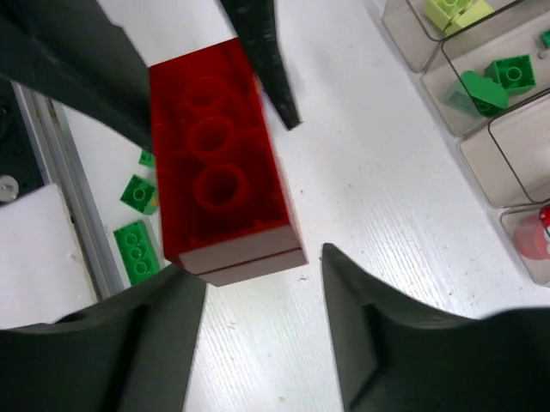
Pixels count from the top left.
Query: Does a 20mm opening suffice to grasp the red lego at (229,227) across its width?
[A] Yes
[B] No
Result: B
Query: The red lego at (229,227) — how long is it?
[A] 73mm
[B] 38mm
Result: A
